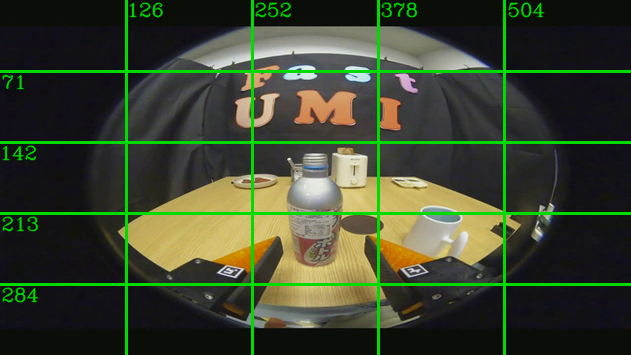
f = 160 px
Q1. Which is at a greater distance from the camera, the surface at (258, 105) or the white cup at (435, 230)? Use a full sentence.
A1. Between the surface at (258, 105) and the white cup at (435, 230), the one lying at greater depth is the surface at (258, 105).

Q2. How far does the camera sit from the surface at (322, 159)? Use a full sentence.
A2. Along the camera's viewing axis, the surface at (322, 159) is 16.5 cm out.

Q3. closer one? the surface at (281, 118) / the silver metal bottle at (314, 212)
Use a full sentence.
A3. Looking at the surface at (281, 118) and the silver metal bottle at (314, 212), the camera sits closer to the silver metal bottle at (314, 212).

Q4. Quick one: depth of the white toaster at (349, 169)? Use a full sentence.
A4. The white toaster at (349, 169) has a depth from the camera of 57.4 cm.

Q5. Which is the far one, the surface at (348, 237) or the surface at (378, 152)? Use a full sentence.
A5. Of the surface at (348, 237) and the surface at (378, 152), the one with the larger depth is the surface at (378, 152).

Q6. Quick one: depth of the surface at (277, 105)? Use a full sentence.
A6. The camera sees the surface at (277, 105) at a depth of 72.6 cm.

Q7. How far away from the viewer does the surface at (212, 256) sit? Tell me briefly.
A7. The camera depth at the surface at (212, 256) is 19.1 cm.

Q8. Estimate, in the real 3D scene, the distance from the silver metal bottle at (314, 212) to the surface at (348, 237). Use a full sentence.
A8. The distance separating the silver metal bottle at (314, 212) and the surface at (348, 237) is roughly 13.3 cm.

